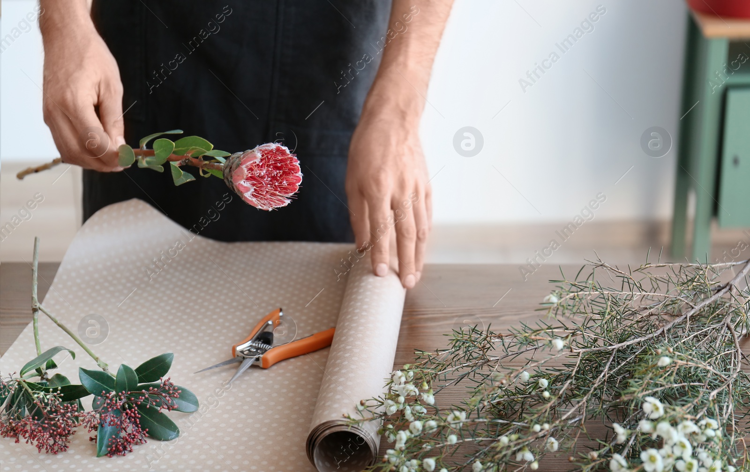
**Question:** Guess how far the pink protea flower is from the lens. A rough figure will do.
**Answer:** 1076 mm

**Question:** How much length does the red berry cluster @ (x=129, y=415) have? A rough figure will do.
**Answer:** 110 mm

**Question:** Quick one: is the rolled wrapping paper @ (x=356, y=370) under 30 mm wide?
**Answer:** no

